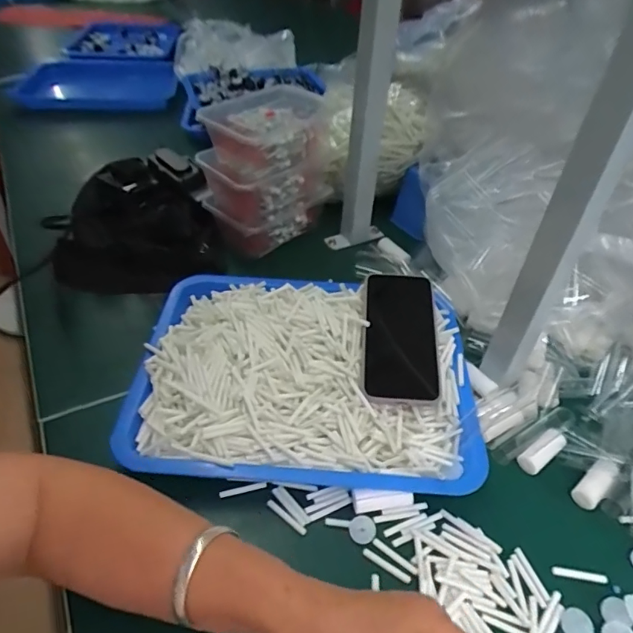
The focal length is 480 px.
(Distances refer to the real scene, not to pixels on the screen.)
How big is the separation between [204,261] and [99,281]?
0.126 m

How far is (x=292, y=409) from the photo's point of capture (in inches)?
18.20

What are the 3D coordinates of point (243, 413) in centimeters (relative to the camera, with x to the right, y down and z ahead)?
(-6.7, 8.8, 44.2)

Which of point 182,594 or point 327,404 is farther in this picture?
point 327,404

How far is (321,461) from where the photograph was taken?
1.416 ft

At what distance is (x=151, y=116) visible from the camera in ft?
2.830

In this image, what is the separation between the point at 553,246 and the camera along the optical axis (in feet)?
1.292

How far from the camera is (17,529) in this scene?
32.5cm

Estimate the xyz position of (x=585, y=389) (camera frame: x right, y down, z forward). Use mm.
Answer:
(282, 76, 508)

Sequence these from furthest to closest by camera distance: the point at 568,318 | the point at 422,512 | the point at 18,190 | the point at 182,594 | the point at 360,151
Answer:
the point at 18,190 → the point at 360,151 → the point at 568,318 → the point at 422,512 → the point at 182,594

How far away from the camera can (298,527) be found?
40.3 centimetres

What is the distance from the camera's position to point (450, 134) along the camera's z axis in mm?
590

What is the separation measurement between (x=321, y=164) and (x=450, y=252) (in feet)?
0.723

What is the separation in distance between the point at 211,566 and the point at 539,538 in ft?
0.904

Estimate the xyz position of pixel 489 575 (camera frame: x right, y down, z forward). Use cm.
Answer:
(13.5, 20.3, 37.9)

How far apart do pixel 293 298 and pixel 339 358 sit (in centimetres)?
8.6

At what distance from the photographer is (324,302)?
529 millimetres

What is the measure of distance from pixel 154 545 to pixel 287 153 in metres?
0.446

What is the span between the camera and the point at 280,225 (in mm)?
641

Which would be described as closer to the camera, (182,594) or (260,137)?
(182,594)

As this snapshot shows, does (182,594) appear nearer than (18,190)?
Yes

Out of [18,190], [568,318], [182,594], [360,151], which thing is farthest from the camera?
[18,190]

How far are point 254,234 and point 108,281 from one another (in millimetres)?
185
